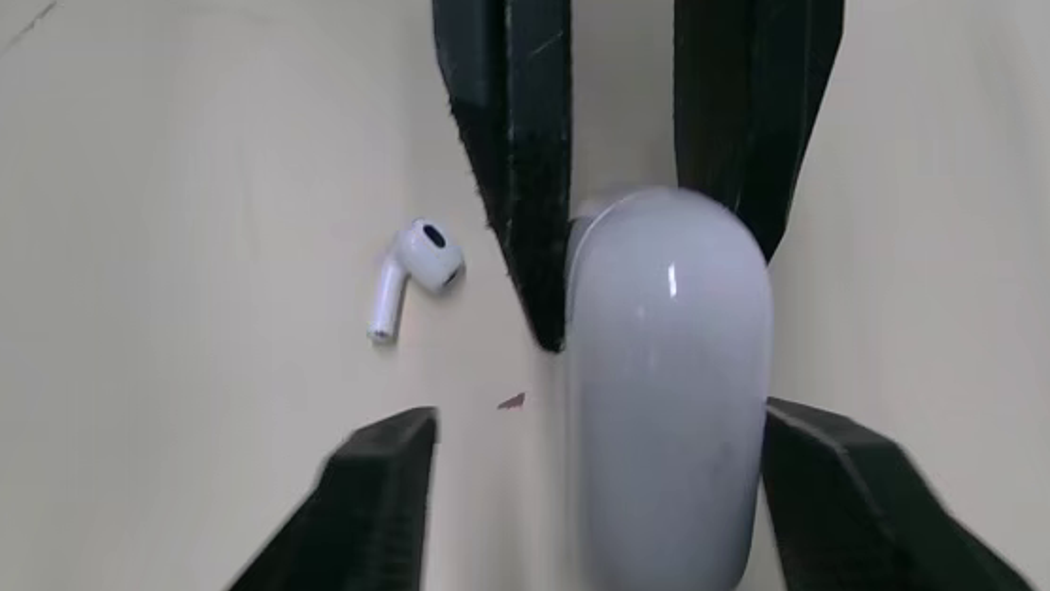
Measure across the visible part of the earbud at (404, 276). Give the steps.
True span ≈ 2.3 cm
Edges: (374, 307), (446, 237)
Span in pixels = sqrt((446 - 374)^2 + (307 - 237)^2) = 100 px
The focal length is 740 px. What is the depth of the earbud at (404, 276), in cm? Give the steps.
Distance = focal length * true span / span in pixels = 740 * 2.3 / 100 = 17.0 cm
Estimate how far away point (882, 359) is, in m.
0.181
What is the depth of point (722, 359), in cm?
8.2
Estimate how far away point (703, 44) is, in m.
0.110
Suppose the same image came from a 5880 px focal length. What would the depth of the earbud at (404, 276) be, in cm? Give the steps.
Distance = focal length * true span / span in pixels = 5880 * 2.3 / 100 = 135.2 cm
